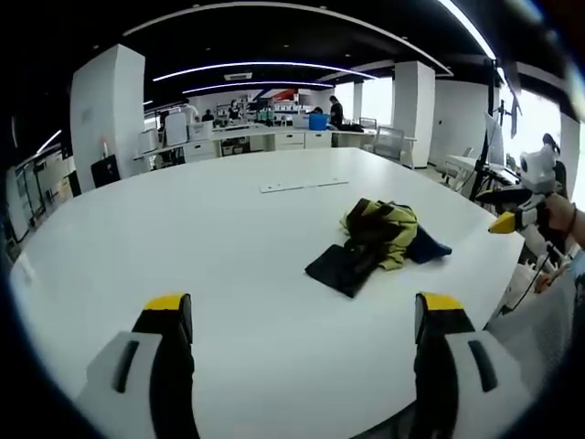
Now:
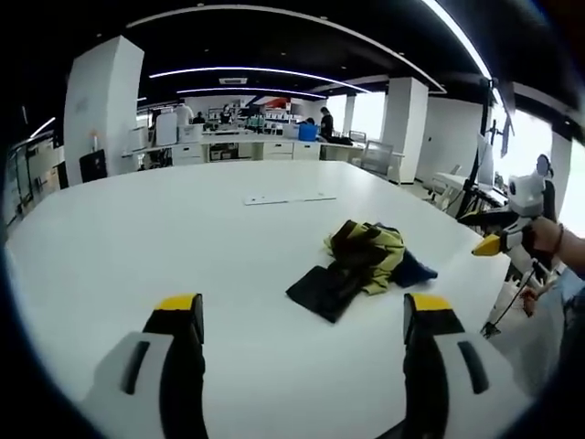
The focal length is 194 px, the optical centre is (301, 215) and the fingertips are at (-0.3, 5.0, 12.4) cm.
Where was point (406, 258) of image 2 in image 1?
[420, 234]
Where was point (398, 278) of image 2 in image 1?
[413, 254]
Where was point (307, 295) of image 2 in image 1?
[325, 272]
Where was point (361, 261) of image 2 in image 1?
[375, 237]
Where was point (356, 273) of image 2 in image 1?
[372, 249]
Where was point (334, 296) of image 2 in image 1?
[351, 272]
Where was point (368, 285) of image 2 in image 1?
[384, 261]
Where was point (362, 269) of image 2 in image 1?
[377, 245]
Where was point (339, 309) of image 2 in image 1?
[357, 284]
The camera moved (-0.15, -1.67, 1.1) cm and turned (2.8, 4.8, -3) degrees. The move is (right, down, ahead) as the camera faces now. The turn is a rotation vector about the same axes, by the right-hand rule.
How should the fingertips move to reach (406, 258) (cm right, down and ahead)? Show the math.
In image 1: (420, 234)
Lens distortion: too large to triangulate
Depth ≈ 30.9 cm
Right of the camera ≈ 19.1 cm
Down from the camera ≈ 7.7 cm
Offset = (right, down, depth) - fingertips = (19.1, 7.7, 30.9) - (-0.3, 5.0, 12.4) = (19.4, 2.7, 18.5) cm
Is that point where the fingertips would close? no
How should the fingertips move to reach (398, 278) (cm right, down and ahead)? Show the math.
In image 1: (413, 254)
Lens distortion: too large to triangulate
Depth ≈ 30.7 cm
Right of the camera ≈ 17.6 cm
Down from the camera ≈ 11.3 cm
Offset = (right, down, depth) - fingertips = (17.6, 11.3, 30.7) - (-0.3, 5.0, 12.4) = (17.9, 6.3, 18.3) cm
Is that point where the fingertips would close? no
